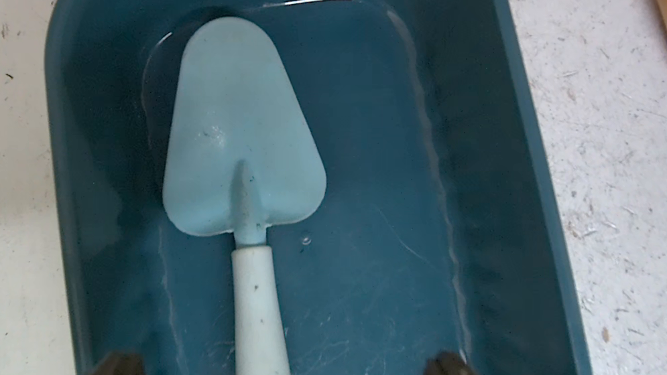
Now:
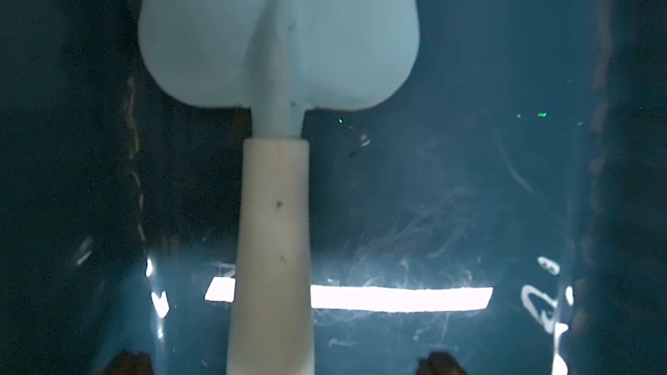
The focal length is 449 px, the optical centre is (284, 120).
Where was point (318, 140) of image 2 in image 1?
[277, 245]
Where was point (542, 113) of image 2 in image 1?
[411, 205]
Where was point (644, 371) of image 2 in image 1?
[500, 358]
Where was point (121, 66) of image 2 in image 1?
[152, 219]
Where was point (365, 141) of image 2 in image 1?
[307, 241]
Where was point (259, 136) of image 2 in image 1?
[240, 248]
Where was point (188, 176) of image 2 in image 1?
[199, 283]
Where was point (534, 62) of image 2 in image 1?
[399, 176]
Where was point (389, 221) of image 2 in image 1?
[332, 292]
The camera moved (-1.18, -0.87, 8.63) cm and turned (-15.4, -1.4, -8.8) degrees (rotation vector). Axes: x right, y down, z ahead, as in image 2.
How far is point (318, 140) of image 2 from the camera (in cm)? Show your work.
Match in image 1: (277, 245)
Lens distortion: small, but non-square pixels can throw off triangulation
Depth by eye ≈ 13.3 cm
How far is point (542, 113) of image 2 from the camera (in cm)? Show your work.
Match in image 1: (411, 205)
Lens distortion: small
With the camera's turn undone = (411, 205) rotated by (15.4, 1.4, 8.8) degrees = (415, 103)
Disparity in x = 415 − 542 = -127 px
Pixels from centre = 415 − 284 = 131 px
Depth = (focal length × move right − pixels from centre × move ahead) / disparity = (449 × (-1.18) − 131 × 8.63) / (-127) = (-529.82 − 1130.53) / (-127) = -1660.35 / (-127) = 13.1 cm
